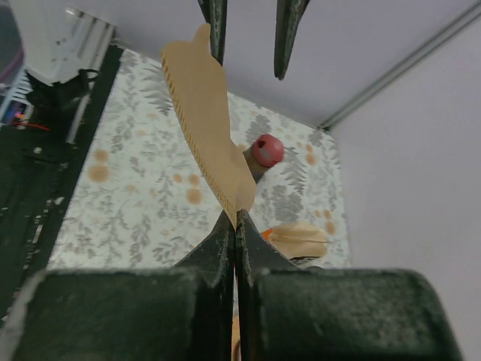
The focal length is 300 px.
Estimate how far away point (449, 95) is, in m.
0.683
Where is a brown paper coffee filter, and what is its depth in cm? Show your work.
Pixel: (194, 77)
Endpoints: (184, 42), (237, 211)
Apparent size = √((237 − 184)² + (211 − 42)²) = 177 px
True size ≈ 7.3 cm
Distance from the camera = focal length × true size ÷ apparent size = 300 × 7.3 ÷ 177 = 12.4 cm
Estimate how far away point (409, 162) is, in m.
0.736
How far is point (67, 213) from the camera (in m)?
0.531
